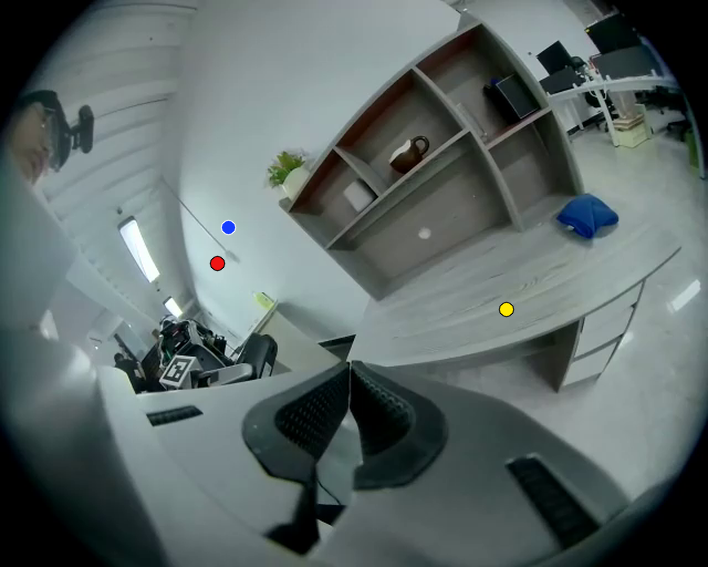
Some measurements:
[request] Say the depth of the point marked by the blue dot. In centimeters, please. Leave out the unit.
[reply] 108.7
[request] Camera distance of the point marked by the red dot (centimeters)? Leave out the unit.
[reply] 151.7
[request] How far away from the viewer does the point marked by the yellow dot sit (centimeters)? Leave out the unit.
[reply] 29.3
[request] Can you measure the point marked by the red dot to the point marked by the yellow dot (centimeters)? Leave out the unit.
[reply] 221.6
